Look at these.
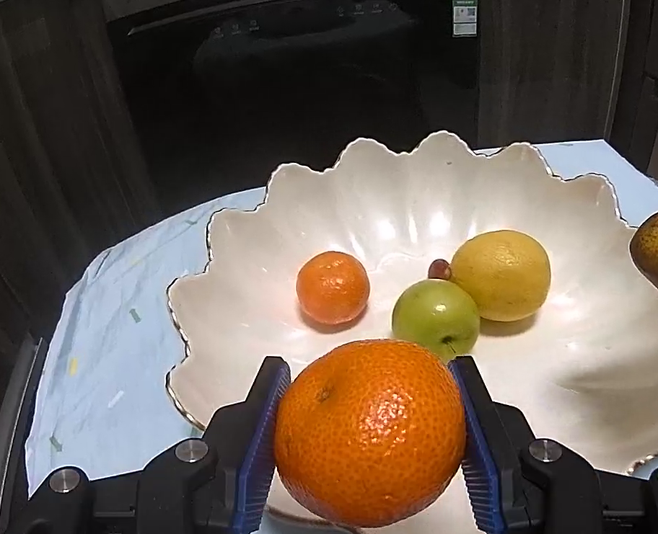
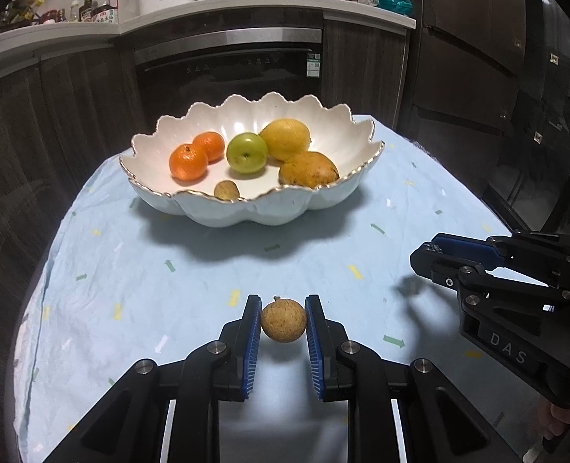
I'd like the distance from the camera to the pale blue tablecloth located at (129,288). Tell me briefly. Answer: Around 6.6 inches.
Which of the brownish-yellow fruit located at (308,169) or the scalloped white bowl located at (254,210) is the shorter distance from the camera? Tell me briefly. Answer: The scalloped white bowl.
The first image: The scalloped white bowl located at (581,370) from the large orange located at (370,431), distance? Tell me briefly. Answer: Close to 7.7 inches.
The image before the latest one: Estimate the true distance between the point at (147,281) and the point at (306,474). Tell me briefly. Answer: Looks like 11.3 inches.
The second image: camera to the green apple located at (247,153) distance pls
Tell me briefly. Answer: Roughly 9.9 inches from the viewpoint.
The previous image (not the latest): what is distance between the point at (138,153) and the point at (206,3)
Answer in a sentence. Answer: The distance is about 11.0 inches.
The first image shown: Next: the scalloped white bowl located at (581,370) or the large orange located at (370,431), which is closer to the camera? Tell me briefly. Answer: Looks like the large orange.
